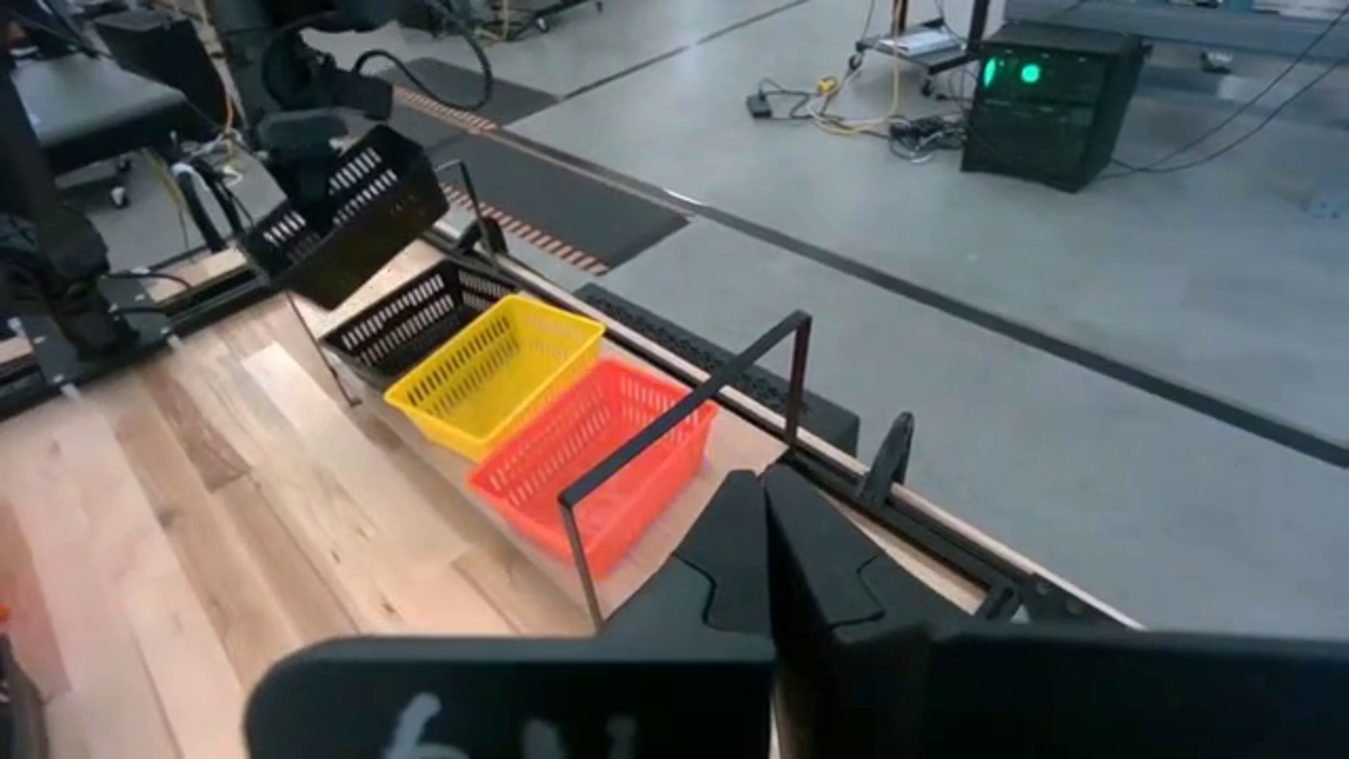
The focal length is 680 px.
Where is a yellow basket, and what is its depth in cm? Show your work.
Pixel: (485, 382)
Edges: (424, 432), (571, 314)
Span in pixels = √((571 - 424)² + (432 - 314)²) = 189 px
Physical span ≈ 15.6 cm
Depth = focal length · physical span / span in pixels = 680 · 15.6 / 189 = 56.1 cm
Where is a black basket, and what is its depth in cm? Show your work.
Pixel: (386, 192)
Edges: (272, 286), (424, 155)
Span in pixels = √((424 - 272)² + (286 - 155)²) = 201 px
Physical span ≈ 15.2 cm
Depth = focal length · physical span / span in pixels = 680 · 15.2 / 201 = 51.4 cm
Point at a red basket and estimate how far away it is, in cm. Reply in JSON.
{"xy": [616, 401], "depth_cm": 54.7}
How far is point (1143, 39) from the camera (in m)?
2.38
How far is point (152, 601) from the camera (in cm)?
53.2
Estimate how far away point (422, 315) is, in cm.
68.6
